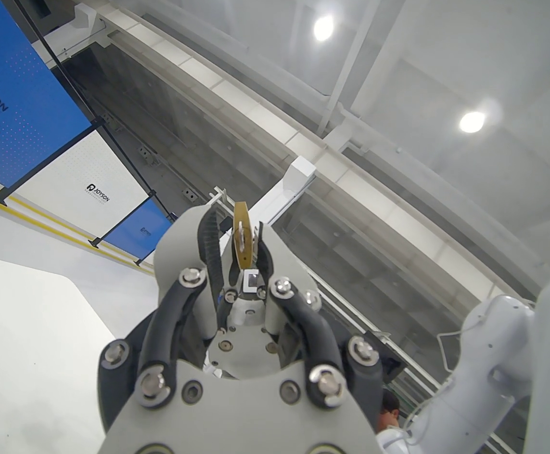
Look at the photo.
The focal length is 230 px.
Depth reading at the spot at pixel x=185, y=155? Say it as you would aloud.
Thirty-one feet.
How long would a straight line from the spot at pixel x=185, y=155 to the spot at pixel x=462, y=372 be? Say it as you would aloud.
Thirty-four feet.
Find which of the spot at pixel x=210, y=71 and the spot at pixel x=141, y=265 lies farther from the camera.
The spot at pixel x=210, y=71.
